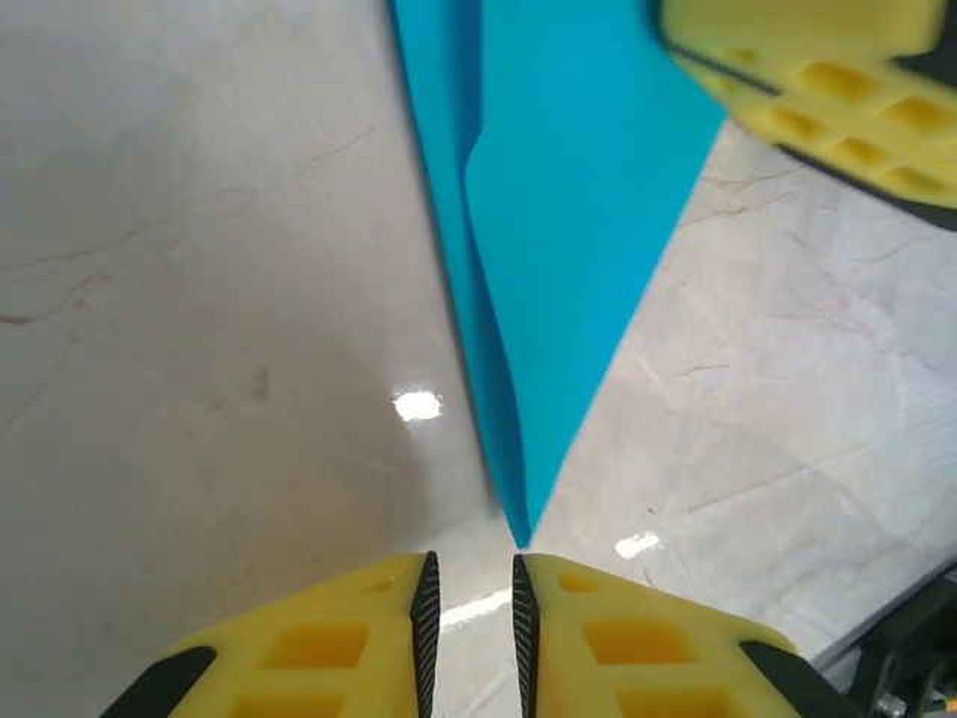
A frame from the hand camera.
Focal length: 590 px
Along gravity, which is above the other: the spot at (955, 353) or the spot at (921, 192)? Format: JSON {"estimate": "spot at (921, 192)"}
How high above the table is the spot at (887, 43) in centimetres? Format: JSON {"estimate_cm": 3.9}
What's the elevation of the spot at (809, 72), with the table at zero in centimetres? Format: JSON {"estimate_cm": 2.5}
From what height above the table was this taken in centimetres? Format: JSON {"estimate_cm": 7.6}
